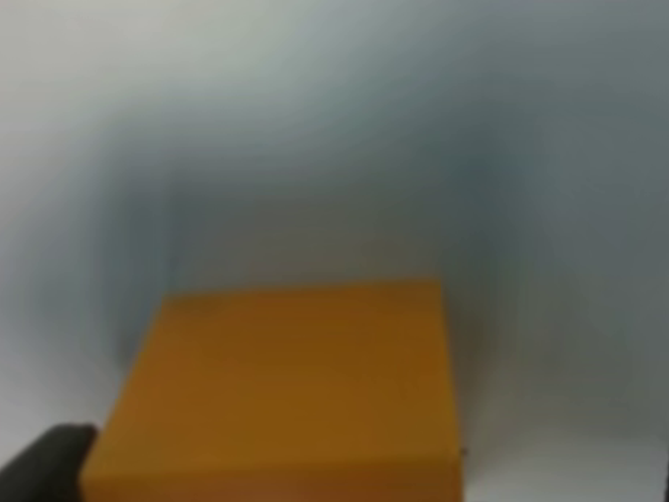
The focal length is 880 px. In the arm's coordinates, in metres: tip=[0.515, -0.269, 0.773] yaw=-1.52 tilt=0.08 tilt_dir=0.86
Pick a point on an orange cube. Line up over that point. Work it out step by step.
Orange cube: at (281, 424)
Spot straight below the gripper: (369, 457)
Gap right in the image ≈ -0.009 m
Gap up in the image ≈ 0.016 m
Image right, in the arm's axes = (cos(yaw), sin(yaw)) = (cos(-1.52), sin(-1.52)) = (0.051, -0.999)
Image up, in the arm's axes = (-sin(yaw), cos(yaw)) = (0.999, 0.051)
Move = gap right * image right + gap up * image up = -0.009 * (0.051, -0.999) + 0.016 * (0.999, 0.051) = (0.016, 0.010) m
Target = tip + move = (0.515, -0.269) + (0.016, 0.010) = (0.531, -0.259) m
Length of the move = sqrt(0.016^2 + 0.010^2) = 0.019 m
Lined up to begin with (within 0.02 m)? 0.019 < 0.02, so yes
